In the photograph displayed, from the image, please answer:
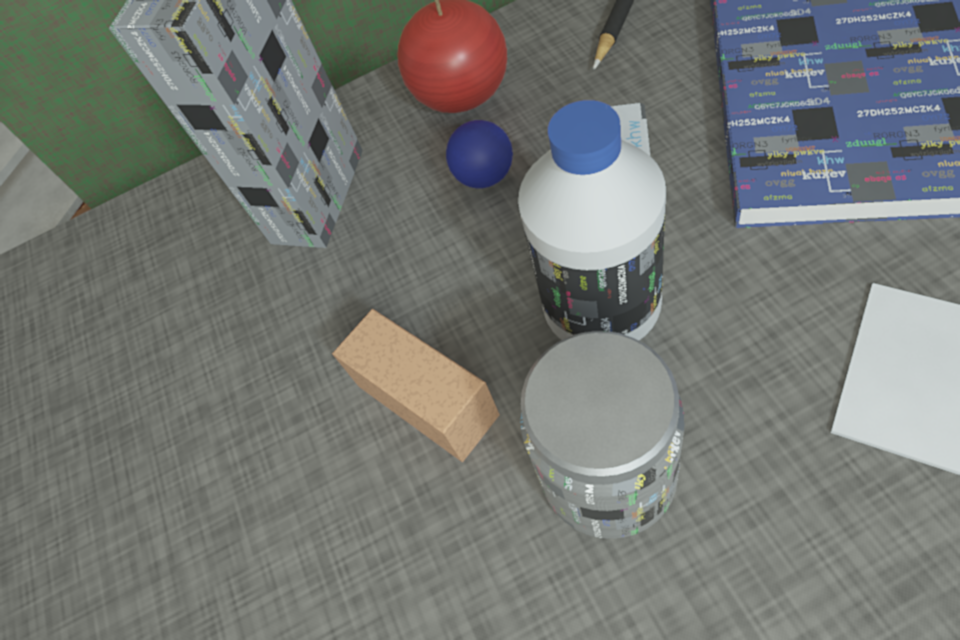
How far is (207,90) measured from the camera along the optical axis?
1.200 ft

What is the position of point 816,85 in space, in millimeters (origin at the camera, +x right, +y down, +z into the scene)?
(206, -143, 444)

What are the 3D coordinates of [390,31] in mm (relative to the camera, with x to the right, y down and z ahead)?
(-113, -365, 920)

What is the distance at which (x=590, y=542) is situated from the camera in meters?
0.35

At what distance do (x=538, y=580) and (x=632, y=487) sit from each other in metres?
0.09

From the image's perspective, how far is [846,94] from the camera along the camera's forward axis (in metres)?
0.44

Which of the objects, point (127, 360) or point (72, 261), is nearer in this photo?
point (127, 360)

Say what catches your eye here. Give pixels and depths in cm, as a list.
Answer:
- ball [479, 154]: 44.4 cm
- bottle [595, 226]: 31.6 cm

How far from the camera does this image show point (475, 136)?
0.45 meters

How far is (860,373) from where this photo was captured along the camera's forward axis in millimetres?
366

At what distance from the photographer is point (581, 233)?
1.044ft

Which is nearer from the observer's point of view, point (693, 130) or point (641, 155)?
point (641, 155)

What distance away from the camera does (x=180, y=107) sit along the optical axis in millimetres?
382

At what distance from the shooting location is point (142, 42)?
0.34m

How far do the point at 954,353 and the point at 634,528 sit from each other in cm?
18.5

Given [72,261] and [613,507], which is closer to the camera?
[613,507]

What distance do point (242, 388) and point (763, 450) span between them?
29.4cm

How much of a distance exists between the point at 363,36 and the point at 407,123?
0.45 metres
